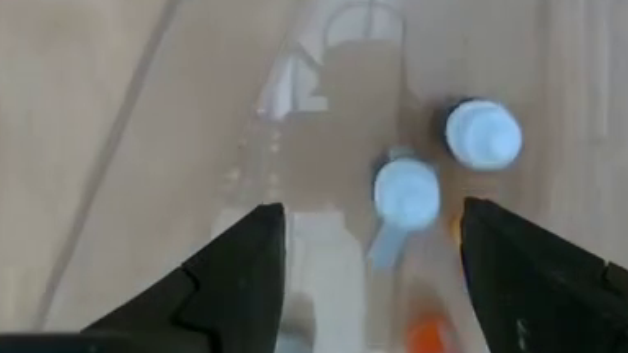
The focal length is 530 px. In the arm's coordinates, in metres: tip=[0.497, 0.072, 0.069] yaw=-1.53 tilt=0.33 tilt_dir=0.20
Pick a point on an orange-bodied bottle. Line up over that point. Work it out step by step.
Orange-bodied bottle: at (435, 348)
Spot straight below the gripper: (362, 174)
Offset right in the image ≈ 0.021 m
Offset up in the image ≈ -0.051 m
Image right, in the arm's axes = (cos(yaw), sin(yaw)) = (cos(-1.53), sin(-1.53)) = (0.041, -0.999)
Image up, in the arm's axes = (-sin(yaw), cos(yaw)) = (0.999, 0.041)
Move = offset right × image right + offset up × image up = 0.021 × (0.041, -0.999) + (-0.051) × (0.999, 0.041) = (-0.050, -0.023) m
Target = tip + move = (0.497, 0.072) + (-0.050, -0.023) = (0.447, 0.049) m
Distance to move = √((-0.050)² + (-0.023)²) = 0.055 m
Lined up before the move (within 0.02 m)? 0.055 ≥ 0.02, so no
